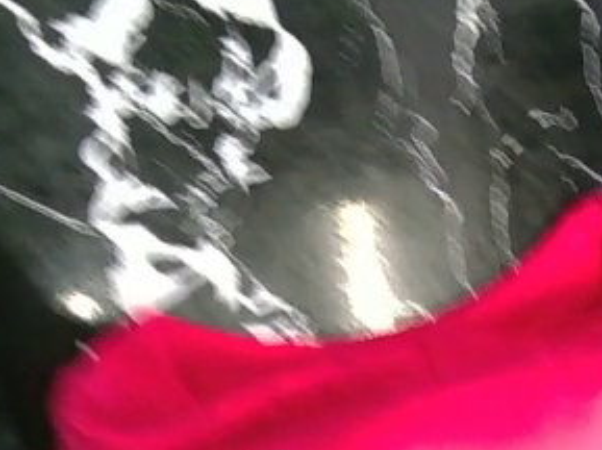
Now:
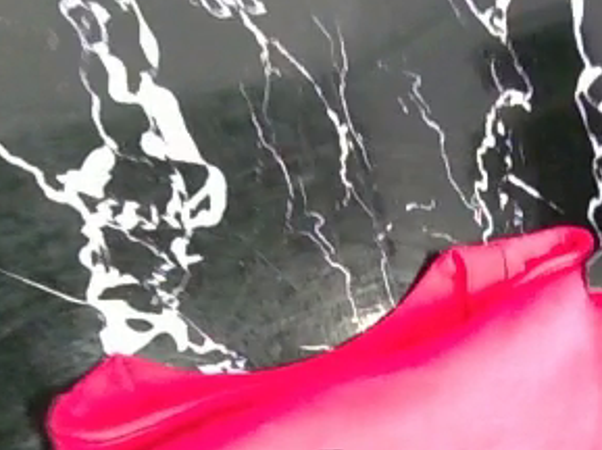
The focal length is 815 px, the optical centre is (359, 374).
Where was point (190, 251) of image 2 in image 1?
[251, 160]
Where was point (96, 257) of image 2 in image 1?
[110, 157]
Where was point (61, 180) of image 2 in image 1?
[59, 30]
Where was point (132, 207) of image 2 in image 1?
[164, 82]
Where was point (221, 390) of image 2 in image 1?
[293, 374]
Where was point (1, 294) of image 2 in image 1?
out of view
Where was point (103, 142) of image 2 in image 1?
out of view
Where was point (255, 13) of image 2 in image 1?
out of view
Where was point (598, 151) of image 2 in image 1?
out of view
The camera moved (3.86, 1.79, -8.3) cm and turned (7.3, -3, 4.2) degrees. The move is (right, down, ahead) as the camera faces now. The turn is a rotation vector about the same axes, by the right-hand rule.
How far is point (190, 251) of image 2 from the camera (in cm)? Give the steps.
Same point in image 1: (251, 160)
Lens distortion: small
Corrected for the turn = (251, 160) rotated by (-7.3, 3, -4.2) degrees = (285, 275)
Shift in x = 285 − 190 = 95 px
Pixels from centre = 285 − 359 = -74 px
Depth = (focal length × move right − pixels from centre × move ahead) ÷ shift = (815 × 3.86 − (-74) × (-8.3)) ÷ 95 = (3145.9 − 614.2) ÷ 95 = 2531.7 ÷ 95 = 26.6 cm
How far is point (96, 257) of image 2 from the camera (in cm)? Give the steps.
Same point in image 1: (110, 157)
Lens distortion: small
Corrected for the turn = (110, 157) rotated by (-7.3, 3, -4.2) degrees = (150, 284)
Shift in x = 150 − 96 = 54 px
Pixels from centre = 150 − 359 = -209 px
Depth = (focal length × move right − pixels from centre × move ahead) ÷ shift = (815 × 3.86 − (-209) × (-8.3)) ÷ 54 = (3145.9 − 1734.7) ÷ 54 = 1411.2 ÷ 54 = 26.1 cm
